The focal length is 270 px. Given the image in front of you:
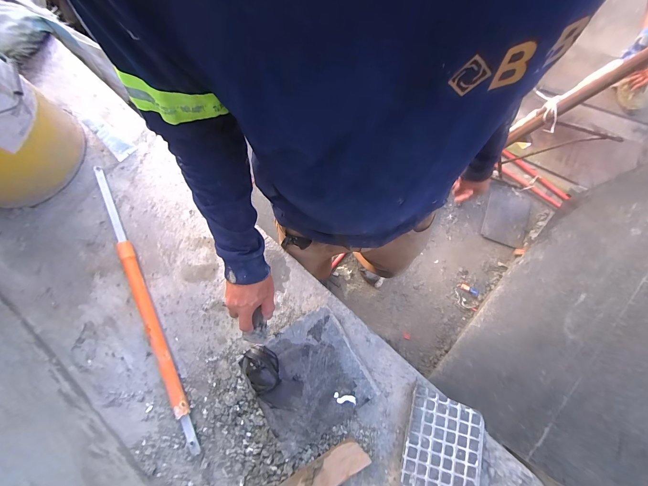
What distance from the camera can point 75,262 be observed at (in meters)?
0.593

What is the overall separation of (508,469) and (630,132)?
187.6cm

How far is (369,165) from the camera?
0.268 meters

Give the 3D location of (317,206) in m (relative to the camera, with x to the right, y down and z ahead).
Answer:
(-0.008, -0.048, 0.358)

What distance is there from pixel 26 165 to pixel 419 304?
133.7cm

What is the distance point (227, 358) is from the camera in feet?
1.807

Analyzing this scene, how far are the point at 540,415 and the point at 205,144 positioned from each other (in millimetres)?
840

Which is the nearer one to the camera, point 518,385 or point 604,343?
point 604,343

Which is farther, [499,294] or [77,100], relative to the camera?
[499,294]

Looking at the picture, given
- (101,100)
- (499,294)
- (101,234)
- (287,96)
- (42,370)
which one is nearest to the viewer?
(287,96)

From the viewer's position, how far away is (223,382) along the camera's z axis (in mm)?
529

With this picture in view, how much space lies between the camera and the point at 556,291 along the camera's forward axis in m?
0.861

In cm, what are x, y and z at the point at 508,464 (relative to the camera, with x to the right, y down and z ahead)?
(33.4, 40.1, 49.6)

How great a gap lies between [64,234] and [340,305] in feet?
2.052

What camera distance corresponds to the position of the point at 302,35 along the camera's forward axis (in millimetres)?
162

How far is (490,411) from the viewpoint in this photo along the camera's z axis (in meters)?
0.714

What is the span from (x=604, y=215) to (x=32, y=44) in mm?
1754

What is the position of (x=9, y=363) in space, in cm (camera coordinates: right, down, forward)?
(-52.1, 20.0, 45.4)

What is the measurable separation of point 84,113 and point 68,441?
0.692 meters

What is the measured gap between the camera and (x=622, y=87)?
1.078 m

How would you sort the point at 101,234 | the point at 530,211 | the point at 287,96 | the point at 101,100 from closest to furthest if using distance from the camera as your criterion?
the point at 287,96 → the point at 101,234 → the point at 101,100 → the point at 530,211

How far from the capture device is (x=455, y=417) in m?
0.506
